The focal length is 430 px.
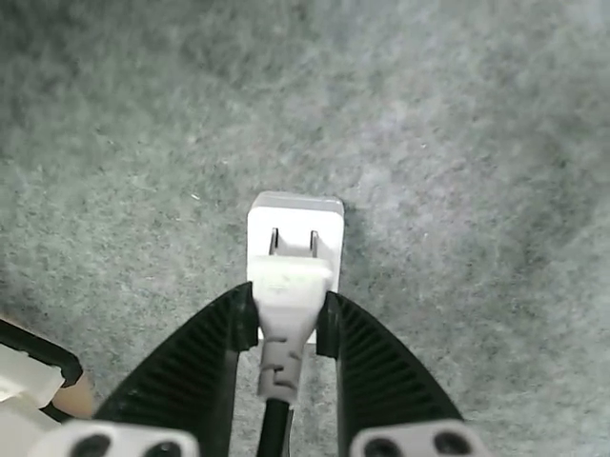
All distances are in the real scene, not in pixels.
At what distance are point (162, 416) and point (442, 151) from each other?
0.305 ft

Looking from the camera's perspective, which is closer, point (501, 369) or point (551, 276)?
point (551, 276)

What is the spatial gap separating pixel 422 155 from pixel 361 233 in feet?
0.103

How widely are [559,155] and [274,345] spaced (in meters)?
0.090

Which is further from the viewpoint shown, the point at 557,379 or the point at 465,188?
the point at 557,379

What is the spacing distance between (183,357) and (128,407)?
0.017 metres

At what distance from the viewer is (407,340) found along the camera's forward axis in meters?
0.158

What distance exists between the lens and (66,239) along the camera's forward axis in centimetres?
15.5

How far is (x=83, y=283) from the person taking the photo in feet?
0.545

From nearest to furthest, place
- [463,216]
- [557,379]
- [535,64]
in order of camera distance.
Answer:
1. [535,64]
2. [463,216]
3. [557,379]

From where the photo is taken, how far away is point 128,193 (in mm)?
141

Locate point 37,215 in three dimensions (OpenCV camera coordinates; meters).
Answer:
(-0.097, -0.005, 0.151)

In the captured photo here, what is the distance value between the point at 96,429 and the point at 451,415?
0.062 m

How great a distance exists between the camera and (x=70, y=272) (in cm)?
16.4

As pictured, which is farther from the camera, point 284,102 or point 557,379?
point 557,379

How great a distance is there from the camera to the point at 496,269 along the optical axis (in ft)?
0.448

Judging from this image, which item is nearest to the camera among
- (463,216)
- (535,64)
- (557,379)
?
(535,64)

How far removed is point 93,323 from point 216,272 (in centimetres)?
6.5

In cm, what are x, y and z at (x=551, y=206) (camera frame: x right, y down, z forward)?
(6.7, -0.6, 12.2)

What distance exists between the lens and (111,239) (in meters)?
0.152

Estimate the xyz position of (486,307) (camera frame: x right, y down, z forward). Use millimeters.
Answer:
(58, 27, 145)

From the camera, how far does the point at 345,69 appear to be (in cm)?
11.0

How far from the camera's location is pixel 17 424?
0.173m
